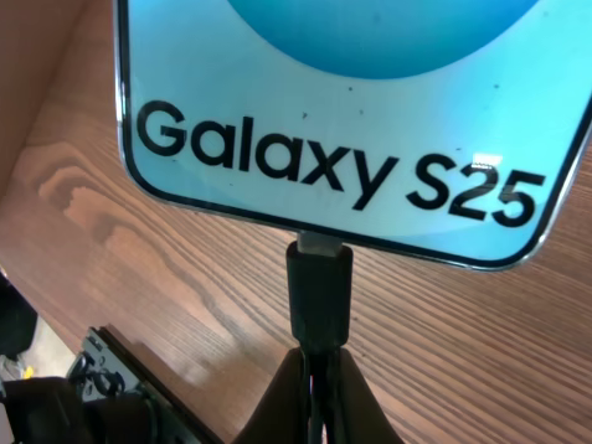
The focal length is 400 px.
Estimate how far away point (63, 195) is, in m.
0.614
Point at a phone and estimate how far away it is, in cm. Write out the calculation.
Location: (375, 122)
Edges: (119, 133), (590, 133)
Size in the image = 590 - 119 = 471 px
True size ~ 6.8 cm
Distance = focal length * true size / size in the image = 400 * 6.8 / 471 = 5.8 cm
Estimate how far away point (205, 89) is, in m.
0.060
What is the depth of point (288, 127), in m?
0.060
